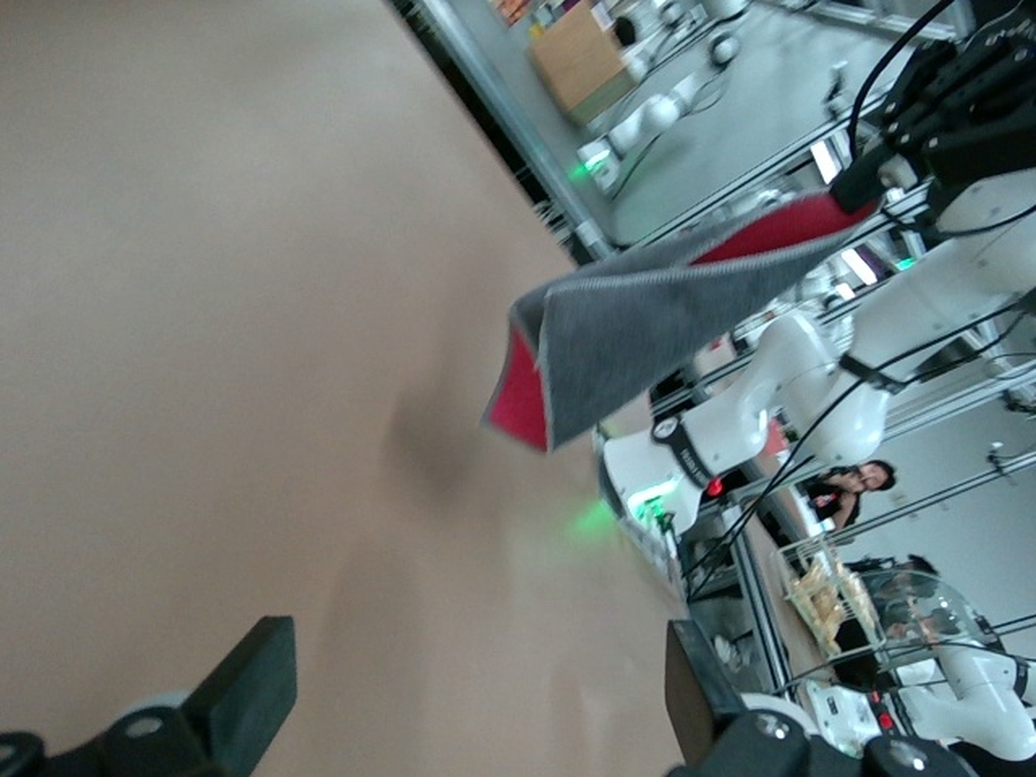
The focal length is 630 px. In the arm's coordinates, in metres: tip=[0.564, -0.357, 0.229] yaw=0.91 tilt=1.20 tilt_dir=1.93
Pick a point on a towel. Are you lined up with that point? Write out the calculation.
Towel: at (680, 316)
Spot straight below the gripper: below the image
Gap right in the image ≈ 0.166 m
Gap up in the image ≈ 0.298 m
Image right, in the arm's axes = (cos(yaw), sin(yaw)) = (cos(0.91), sin(0.91)) = (0.614, 0.790)
Image up, in the arm's axes = (-sin(yaw), cos(yaw)) = (-0.790, 0.614)
Move = gap right · image right + gap up · image up = 0.166 · (0.614, 0.790) + 0.298 · (-0.790, 0.614) = (-0.133, 0.314) m
Target = tip + move = (0.564, -0.357) + (-0.133, 0.314) = (0.431, -0.043) m
Distance to move = √((-0.133)² + 0.314²) = 0.341 m
Lined up (within 0.02 m)? 0.341 ≥ 0.02, so no
